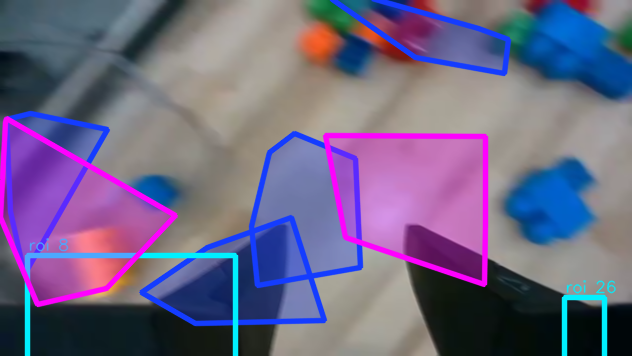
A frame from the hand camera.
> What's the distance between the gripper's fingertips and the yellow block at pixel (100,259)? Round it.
0.30m
